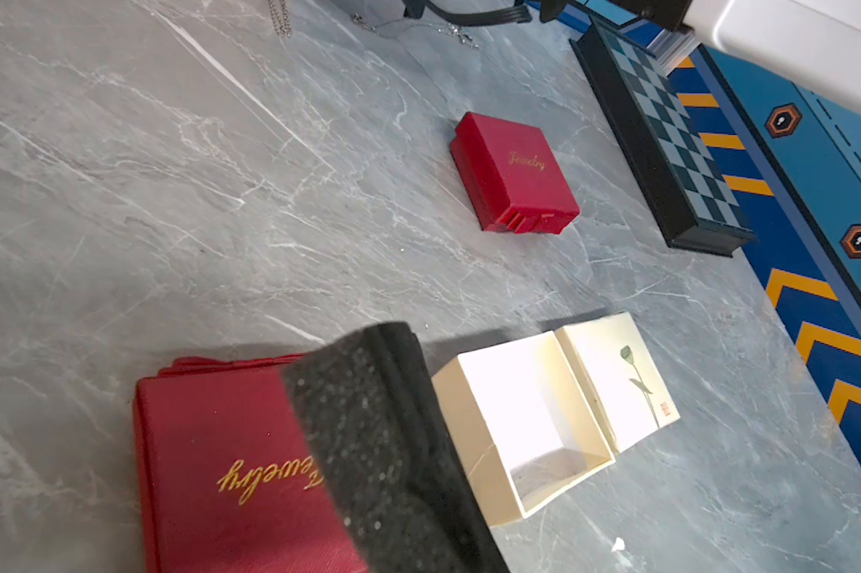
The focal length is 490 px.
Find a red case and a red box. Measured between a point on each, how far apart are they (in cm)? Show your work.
Red case: pixel (250, 547), depth ≈ 17.2 cm
Red box: pixel (517, 189), depth ≈ 36.4 cm
Difference in the image plane ≈ 20.1 cm
Depth difference = 36.4 - 17.2 = 19.2 cm
Straight-line distance = sqrt(difference in the image plane^2 + depth difference^2) = sqrt(20.1^2 + 19.2^2) = 27.8 cm
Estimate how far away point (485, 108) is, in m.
0.462
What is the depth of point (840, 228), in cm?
66.2
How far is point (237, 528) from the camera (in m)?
0.172
